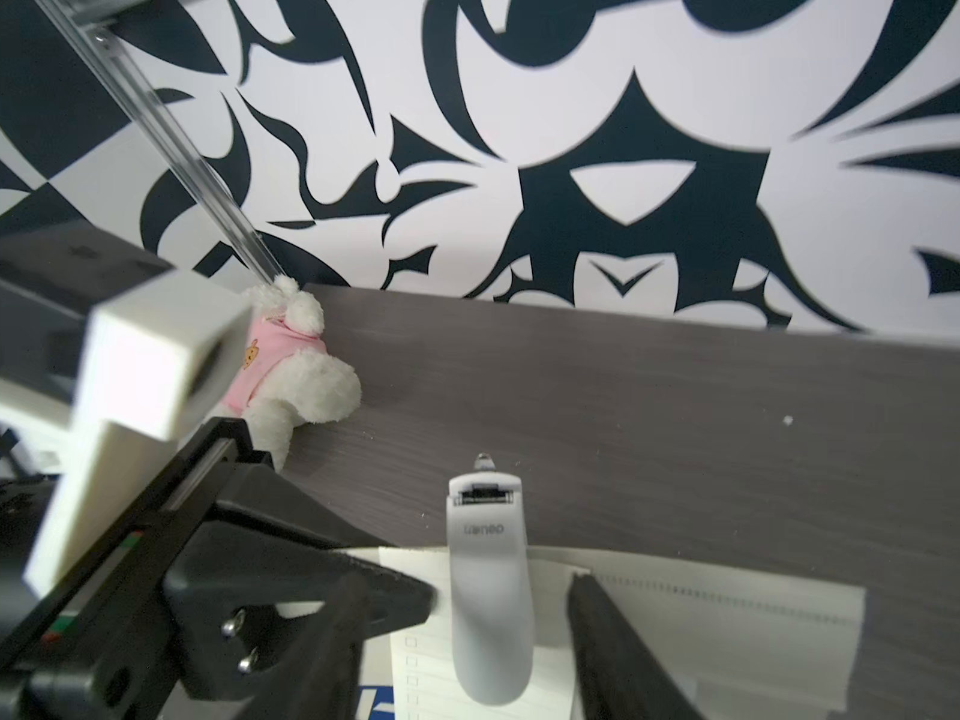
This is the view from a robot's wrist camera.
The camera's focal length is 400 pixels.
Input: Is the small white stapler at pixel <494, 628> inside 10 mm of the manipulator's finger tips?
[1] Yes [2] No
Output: [2]
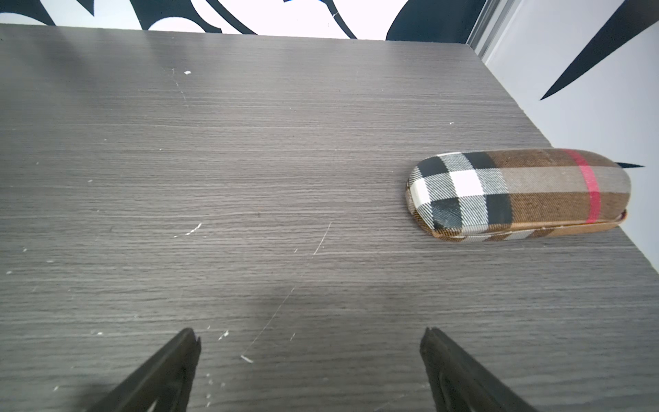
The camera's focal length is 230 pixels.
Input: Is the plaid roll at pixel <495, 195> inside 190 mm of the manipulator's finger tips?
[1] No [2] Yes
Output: [2]
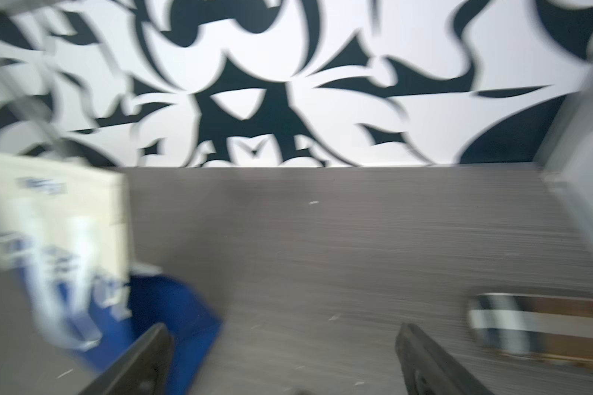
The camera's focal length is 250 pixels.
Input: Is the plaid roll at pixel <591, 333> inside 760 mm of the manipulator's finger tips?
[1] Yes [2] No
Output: [1]
